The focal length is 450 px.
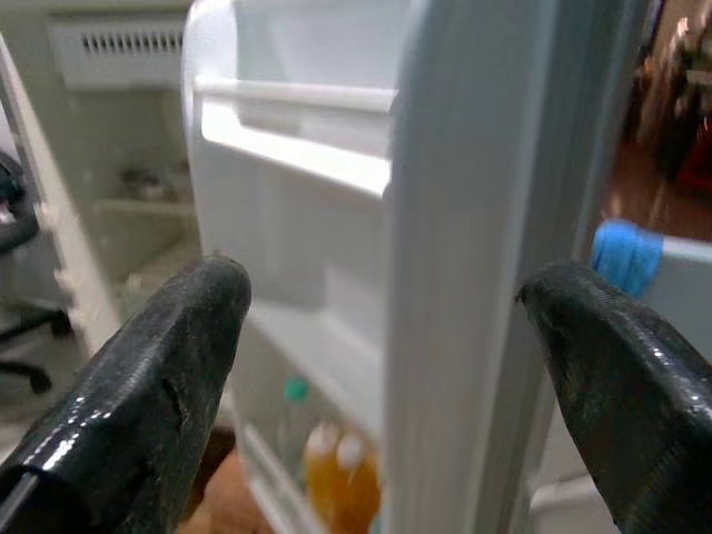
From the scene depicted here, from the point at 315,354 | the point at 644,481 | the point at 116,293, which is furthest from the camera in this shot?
the point at 116,293

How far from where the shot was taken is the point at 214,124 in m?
0.431

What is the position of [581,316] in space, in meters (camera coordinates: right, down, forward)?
(0.041, 0.010, 0.080)

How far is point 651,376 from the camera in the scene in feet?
0.208

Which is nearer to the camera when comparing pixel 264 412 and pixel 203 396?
pixel 203 396

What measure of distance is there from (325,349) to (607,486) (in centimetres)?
37.4

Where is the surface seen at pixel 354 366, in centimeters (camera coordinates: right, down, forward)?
(0.0, 9.8, 41.4)

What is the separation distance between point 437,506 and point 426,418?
8.3 cm

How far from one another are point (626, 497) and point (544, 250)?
17.0 cm

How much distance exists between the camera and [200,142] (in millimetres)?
459

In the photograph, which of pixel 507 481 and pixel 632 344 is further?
pixel 507 481

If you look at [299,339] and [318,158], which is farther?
[299,339]

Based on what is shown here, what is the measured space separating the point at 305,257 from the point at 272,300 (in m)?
0.075

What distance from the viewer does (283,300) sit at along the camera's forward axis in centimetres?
51.9

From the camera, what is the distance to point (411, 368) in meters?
0.245

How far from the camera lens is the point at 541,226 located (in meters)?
0.216

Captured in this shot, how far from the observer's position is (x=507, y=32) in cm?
18.0

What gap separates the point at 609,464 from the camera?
0.241 feet

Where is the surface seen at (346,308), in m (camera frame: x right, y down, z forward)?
(-0.008, 0.048, 0.450)

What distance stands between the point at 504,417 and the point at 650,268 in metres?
0.526

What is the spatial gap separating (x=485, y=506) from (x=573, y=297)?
0.271 meters

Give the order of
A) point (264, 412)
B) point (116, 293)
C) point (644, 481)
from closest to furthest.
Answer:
1. point (644, 481)
2. point (264, 412)
3. point (116, 293)

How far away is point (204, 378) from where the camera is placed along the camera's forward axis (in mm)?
75
